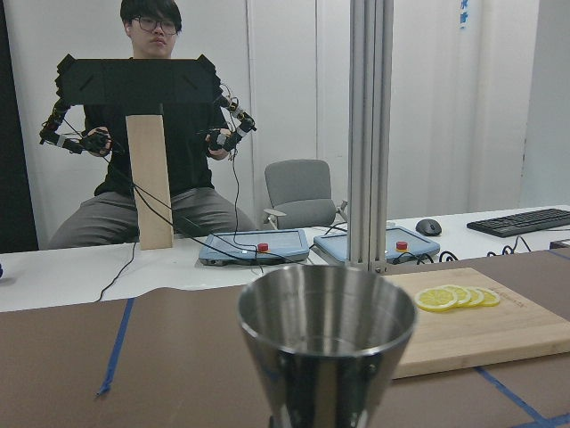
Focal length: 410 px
Q1. Is the surface at (x=233, y=323) or is the surface at (x=17, y=170) the farther one from the camera?
A1. the surface at (x=17, y=170)

Q2. What's the depth of the surface at (x=484, y=31) in this frame? Round it.
A2. 2.4 m

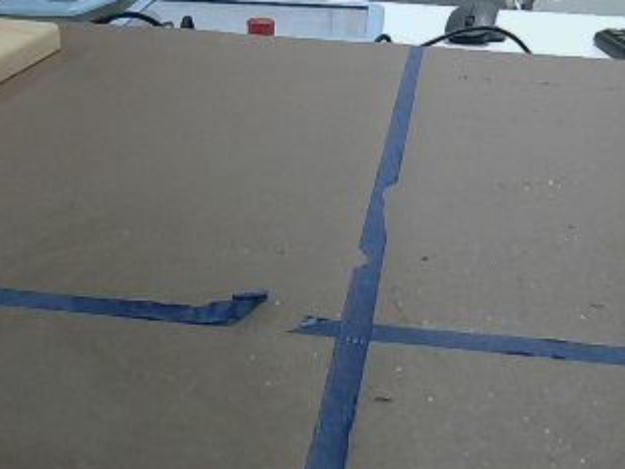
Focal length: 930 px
Q3. Is the surface at (x=425, y=455) or is the surface at (x=515, y=327) the farther one from the camera?
A3. the surface at (x=515, y=327)

Q4. What's the depth of the surface at (x=555, y=69) in this frame? Round it.
A4. 0.6 m

